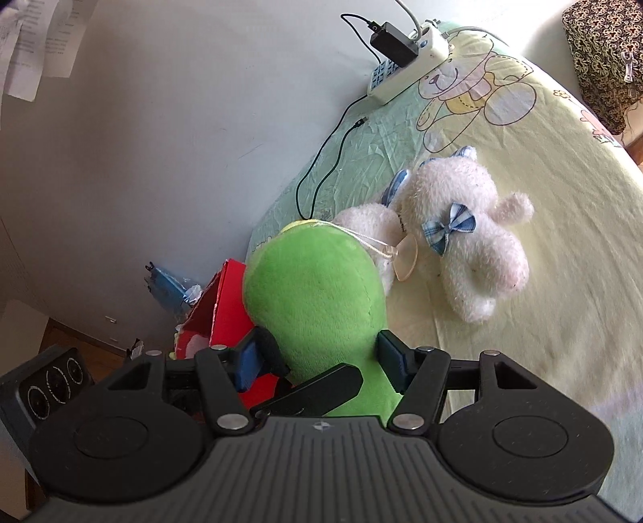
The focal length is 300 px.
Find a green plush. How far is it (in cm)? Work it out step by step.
Position in the image: (313, 289)
Edge pixels: (283, 357), (383, 295)
Size in the image = √((383 − 283)² + (357 − 295)²) = 118 px
Actual size ≈ 5.2 cm
Distance = focal length × actual size / size in the image = 300 × 5.2 / 118 = 13.2 cm
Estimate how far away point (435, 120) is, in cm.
32.8
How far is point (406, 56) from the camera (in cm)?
35.6
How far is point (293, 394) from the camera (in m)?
0.105
